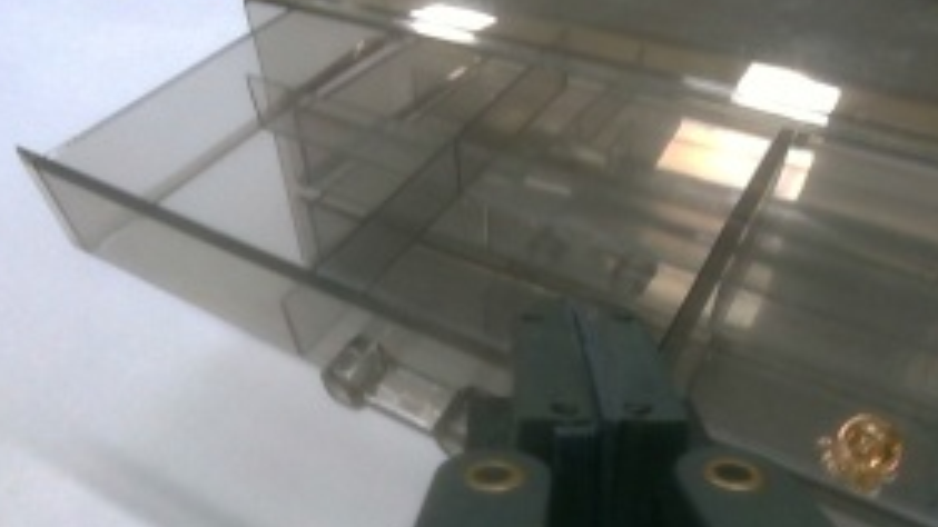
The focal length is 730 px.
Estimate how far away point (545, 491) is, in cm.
6.7
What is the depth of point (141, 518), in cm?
20.6
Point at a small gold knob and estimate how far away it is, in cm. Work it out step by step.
Location: (859, 455)
Edges: (843, 426), (886, 481)
Size in pixels = √((886 - 843)² + (481 - 426)²) = 70 px
True size ≈ 1.2 cm
Depth = focal length × true size / size in pixels = 730 × 1.2 / 70 = 12.5 cm
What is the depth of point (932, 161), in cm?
15.4
